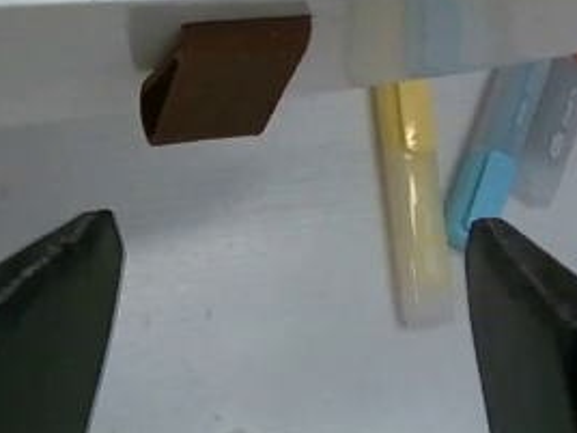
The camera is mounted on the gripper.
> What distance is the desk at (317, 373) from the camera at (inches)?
13.6 in
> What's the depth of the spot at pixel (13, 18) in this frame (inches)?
4.0 in
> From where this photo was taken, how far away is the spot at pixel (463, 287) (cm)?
37.5 cm
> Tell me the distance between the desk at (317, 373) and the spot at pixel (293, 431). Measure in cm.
2.4 cm
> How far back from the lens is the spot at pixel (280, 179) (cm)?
35.0 cm
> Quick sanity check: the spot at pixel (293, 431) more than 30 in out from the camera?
No
